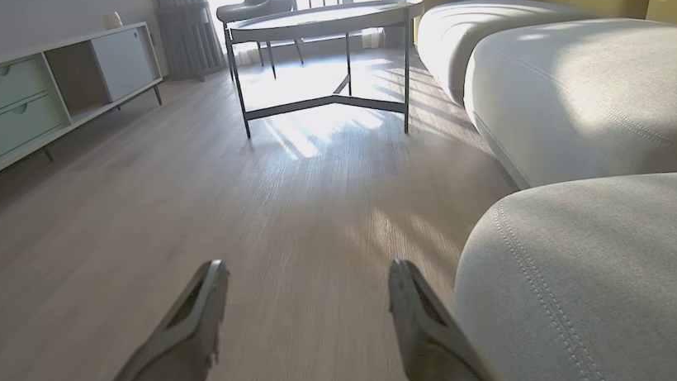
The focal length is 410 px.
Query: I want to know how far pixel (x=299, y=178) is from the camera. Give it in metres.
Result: 1.433 m.
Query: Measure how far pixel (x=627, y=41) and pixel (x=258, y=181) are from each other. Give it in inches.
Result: 42.9 in.
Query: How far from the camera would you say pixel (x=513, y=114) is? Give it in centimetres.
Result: 109.0 cm.
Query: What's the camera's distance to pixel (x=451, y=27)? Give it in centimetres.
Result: 198.8 cm.
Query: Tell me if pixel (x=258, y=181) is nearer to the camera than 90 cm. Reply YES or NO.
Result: NO.
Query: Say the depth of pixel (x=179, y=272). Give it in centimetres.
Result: 100.7 cm.
